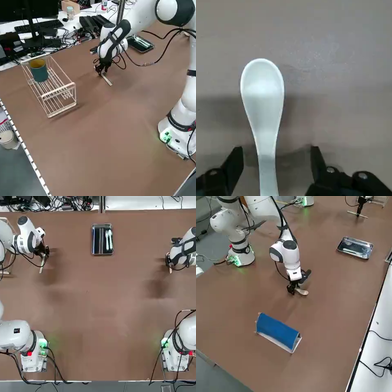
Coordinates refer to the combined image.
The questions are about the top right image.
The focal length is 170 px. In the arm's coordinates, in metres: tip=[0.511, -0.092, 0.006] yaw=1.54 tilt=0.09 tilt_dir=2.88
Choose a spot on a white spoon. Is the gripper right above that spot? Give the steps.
White spoon: at (262, 97)
Spot straight below the gripper: (277, 151)
Offset right in the image ≈ -0.012 m
Offset up in the image ≈ 0.052 m
Image right, in the arm's axes = (cos(yaw), sin(yaw)) = (cos(1.54), sin(1.54)) = (0.031, 1.000)
Image up, in the arm's axes = (-sin(yaw), cos(yaw)) = (-1.000, 0.031)
Move = offset right · image right + offset up · image up = -0.012 · (0.031, 1.000) + 0.052 · (-1.000, 0.031) = (-0.052, -0.010) m
New position = tip + move = (0.511, -0.092) + (-0.052, -0.010) = (0.459, -0.102) m
Distance to move = √((-0.052)² + (-0.010)²) = 0.053 m
Lined up (within 0.02 m)? 0.053 ≥ 0.02, so no
